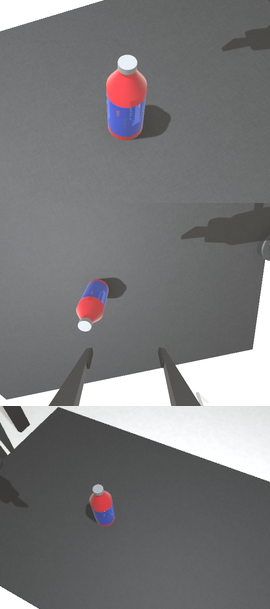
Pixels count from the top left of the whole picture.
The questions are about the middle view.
nearer item, the bottle near (x=92, y=304) vs pixel (x=151, y=262) = The bottle near (x=92, y=304)
pixel (x=121, y=251) depth from viewpoint = 48 cm
pixel (x=138, y=389) depth estimate = 221 cm
measured depth of pixel (x=223, y=263) = 51 cm
pixel (x=129, y=240) z distance from camera = 46 cm
more remote of pixel (x=71, y=347) and pixel (x=250, y=352) = Pixel (x=250, y=352)
